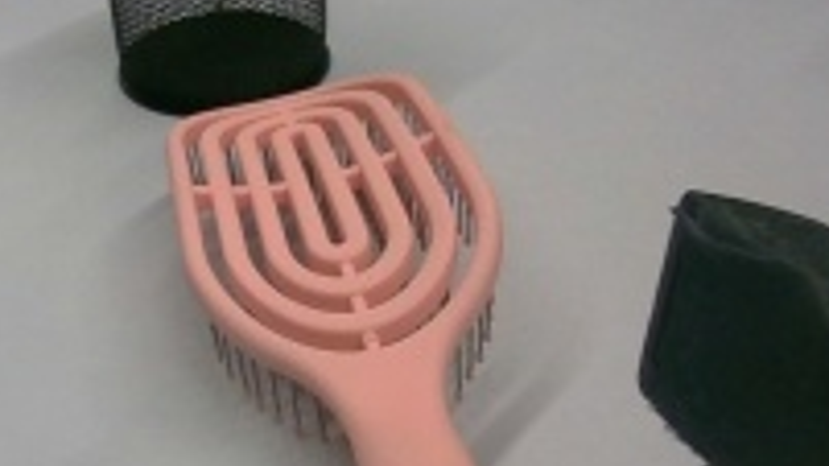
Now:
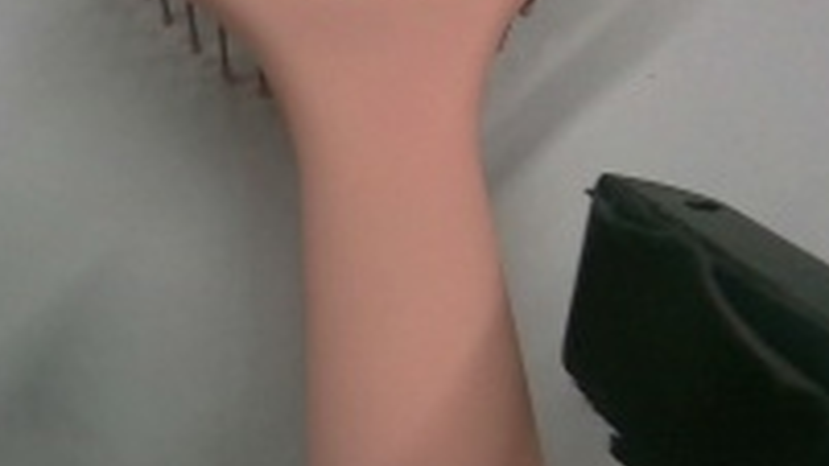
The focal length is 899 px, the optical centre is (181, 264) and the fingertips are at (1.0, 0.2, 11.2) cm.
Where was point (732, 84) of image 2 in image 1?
[613, 411]
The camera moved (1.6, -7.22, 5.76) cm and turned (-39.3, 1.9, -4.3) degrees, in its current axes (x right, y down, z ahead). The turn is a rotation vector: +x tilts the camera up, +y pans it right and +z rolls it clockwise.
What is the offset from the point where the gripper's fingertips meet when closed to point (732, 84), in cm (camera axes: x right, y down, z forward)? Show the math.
Match in image 1: (613, 411)
Lens distortion: small
With the camera's turn undone = (613, 411) rotated by (39.3, -1.9, 4.3) degrees = (639, -213)
Parallax in y = -213 − 84 = -297 px
Pixels from centre = -213 − 264 = -477 px
Depth = (focal length × move down − pixels from centre × move ahead) / parallax = (899 × (-7.22) − (-477) × 5.76) / (-297) = (-6490.78 − (-2747.52)) / (-297) = -3743.26 / (-297) = 12.6 cm
Right of the camera = (x − centre x) × depth / focal length = (732 − 181) × 12.6 / 899 = 7.7 cm
Down from the camera = (y − centre y) × depth / focal length = (84 − 264) × 12.6 / 899 = -2.5 cm
Offset = (right, down, depth) − fingertips = (7.7, -2.5, 12.6) − (1.0, 0.2, 11.2) = (6.7, -2.7, 1.4) cm
Between the fingers? no
